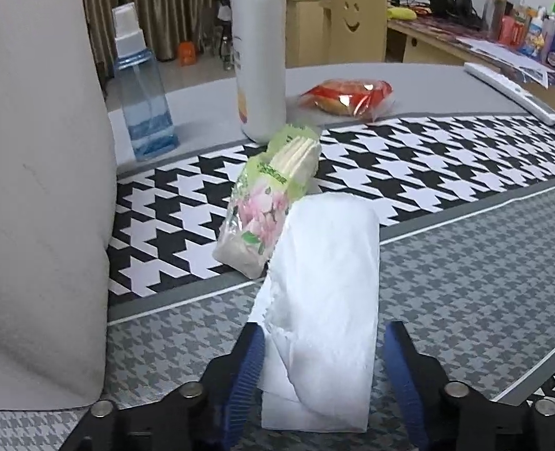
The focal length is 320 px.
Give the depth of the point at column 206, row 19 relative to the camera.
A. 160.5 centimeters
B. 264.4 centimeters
B
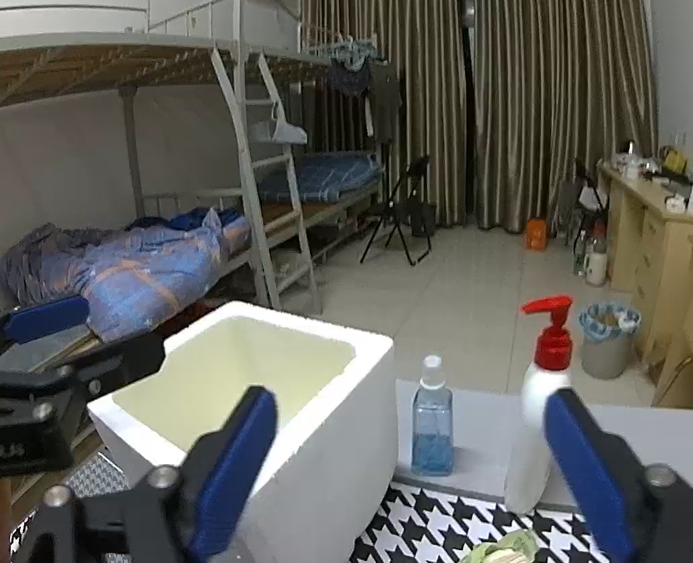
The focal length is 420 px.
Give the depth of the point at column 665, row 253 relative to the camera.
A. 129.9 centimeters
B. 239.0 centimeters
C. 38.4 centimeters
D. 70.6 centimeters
A
